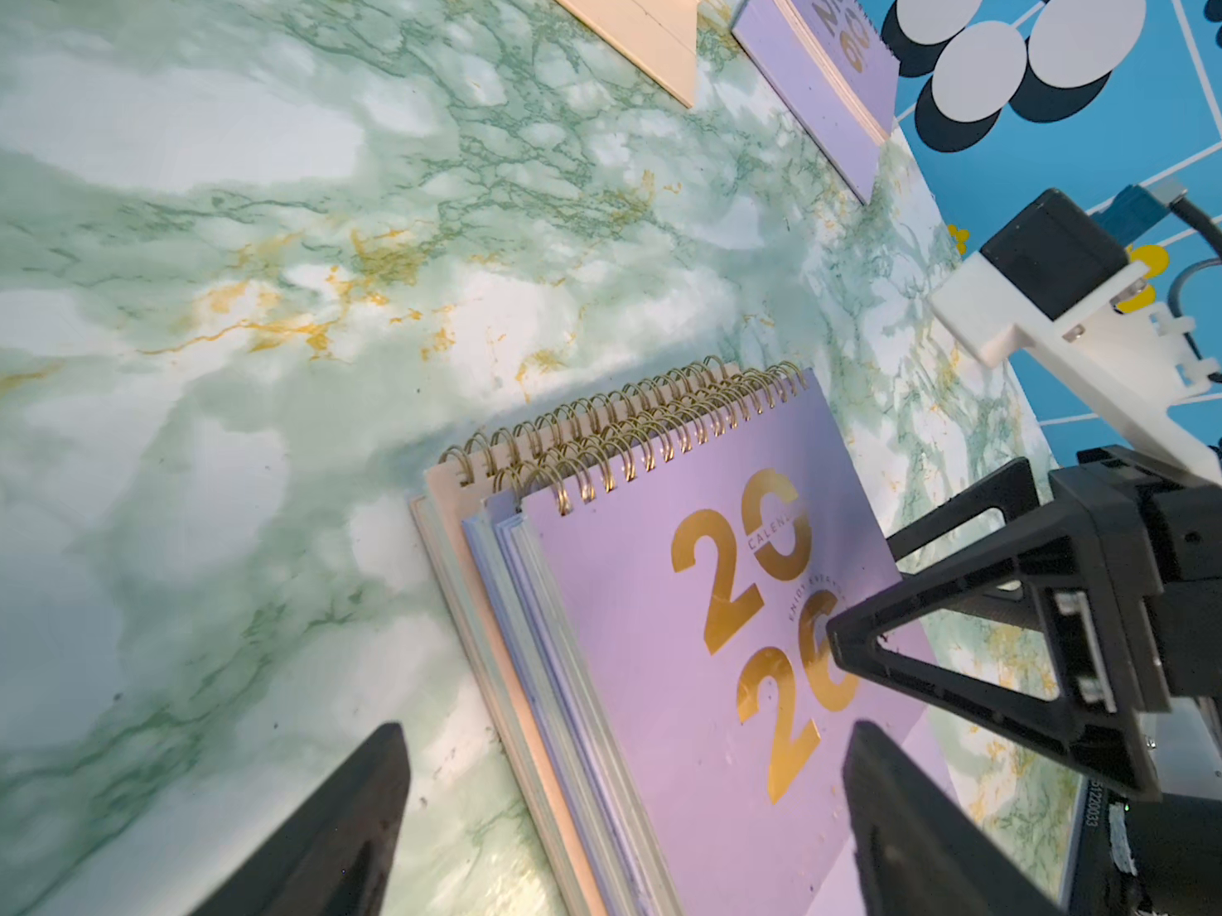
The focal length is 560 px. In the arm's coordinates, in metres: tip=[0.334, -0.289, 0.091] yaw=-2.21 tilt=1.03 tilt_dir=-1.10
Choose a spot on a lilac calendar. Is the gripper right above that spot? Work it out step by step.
Lilac calendar: at (708, 565)
Spot straight below the gripper: (451, 731)
Gap right in the image ≈ 0.061 m
Gap up in the image ≈ 0.043 m
Image right, in the arm's axes = (cos(yaw), sin(yaw)) = (cos(-2.21), sin(-2.21)) = (-0.597, -0.803)
Image up, in the arm's axes = (-sin(yaw), cos(yaw)) = (0.803, -0.597)
Move = gap right × image right + gap up × image up = 0.061 × (-0.597, -0.803) + 0.043 × (0.803, -0.597) = (-0.002, -0.075) m
New position = tip + move = (0.334, -0.289) + (-0.002, -0.075) = (0.332, -0.364) m
Length of the move = √((-0.002)² + (-0.075)²) = 0.075 m
Lined up (within 0.02 m)? 0.075 ≥ 0.02, so no
